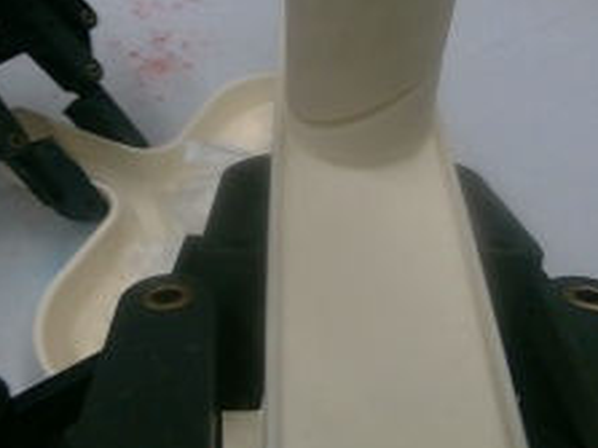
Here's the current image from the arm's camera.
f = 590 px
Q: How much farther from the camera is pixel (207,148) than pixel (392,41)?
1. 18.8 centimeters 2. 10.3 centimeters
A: 1
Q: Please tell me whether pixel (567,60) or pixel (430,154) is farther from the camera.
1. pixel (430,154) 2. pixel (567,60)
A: 2
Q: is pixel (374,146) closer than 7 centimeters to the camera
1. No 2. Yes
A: 1
